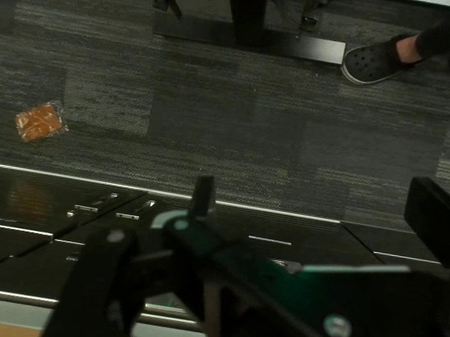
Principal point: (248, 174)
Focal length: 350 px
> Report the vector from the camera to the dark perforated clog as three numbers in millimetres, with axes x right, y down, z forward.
(421, -392, 1241)
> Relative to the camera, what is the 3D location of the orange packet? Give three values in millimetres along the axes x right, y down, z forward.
(-801, -200, 1352)
